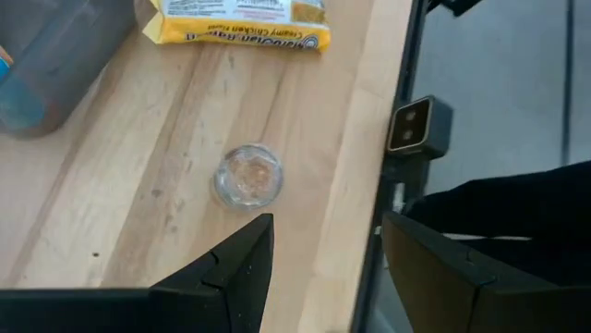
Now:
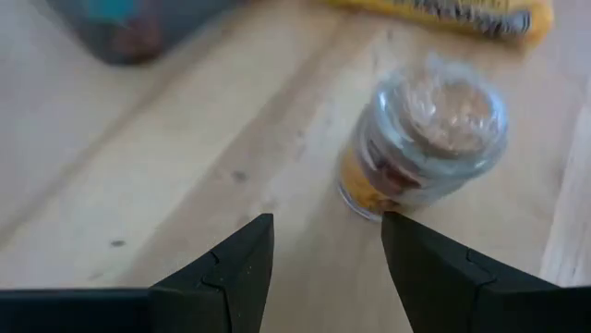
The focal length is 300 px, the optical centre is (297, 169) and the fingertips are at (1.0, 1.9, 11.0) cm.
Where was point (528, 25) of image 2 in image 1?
[317, 43]
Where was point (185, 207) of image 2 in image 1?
[129, 221]
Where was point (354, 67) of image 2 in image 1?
[211, 94]
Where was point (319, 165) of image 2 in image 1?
[203, 172]
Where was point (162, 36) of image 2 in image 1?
[63, 111]
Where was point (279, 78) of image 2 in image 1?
[161, 113]
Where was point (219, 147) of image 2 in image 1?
[136, 177]
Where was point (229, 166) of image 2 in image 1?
[148, 187]
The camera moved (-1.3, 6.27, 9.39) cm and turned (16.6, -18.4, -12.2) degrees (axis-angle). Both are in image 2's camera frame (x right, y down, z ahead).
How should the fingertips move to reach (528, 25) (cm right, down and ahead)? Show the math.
Same point in image 1: (317, 43)
Lens distortion: small
Without the rotation = (317, 43) rotated by (-16.6, 18.4, 12.2) degrees = (432, 148)
Shift in y = 148 - 25 = 123 px
Pixels from centre = 148 - 169 = -21 px
Depth = (focal length * move down - pixels from centre * move ahead) / shift = (300 * 6.27 - (-21) * 9.39) / 123 = (1881 - (-197.19)) / 123 = 2078.19 / 123 = 16.9 cm
Right of the camera ~ 13.2 cm
Down from the camera ~ -8.2 cm
From the fingertips = (right, down, depth) - fingertips = (13.2, -8.2, 16.9) - (1.0, 1.9, 11.0) = (12.2, -10.1, 5.9) cm
Is that point where the fingertips would close? no
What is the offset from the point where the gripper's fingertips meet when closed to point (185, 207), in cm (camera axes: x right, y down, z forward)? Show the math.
Same point in image 1: (129, 221)
Lens distortion: small
Without the rotation = (129, 221) rotated by (-16.6, 18.4, 12.2) degrees = (216, 279)
Shift in y = 279 - 207 = 72 px
Pixels from centre = 279 - 169 = 110 px
Depth = (focal length * move down - pixels from centre * move ahead) / shift = (300 * 6.27 - 110 * 9.39) / 72 = (1881 - 1032.9) / 72 = 848.1 / 72 = 11.8 cm
Right of the camera = (x - centre x) * depth / focal length = (185 - 297) * 11.8 / 300 = -4.4 cm
Down from the camera = (y - centre y) * depth / focal length = (207 - 169) * 11.8 / 300 = 1.5 cm
From the fingertips = (right, down, depth) - fingertips = (-4.4, 1.5, 11.8) - (1.0, 1.9, 11.0) = (-5.4, -0.4, 0.8) cm
Is that point where the fingertips would close? no
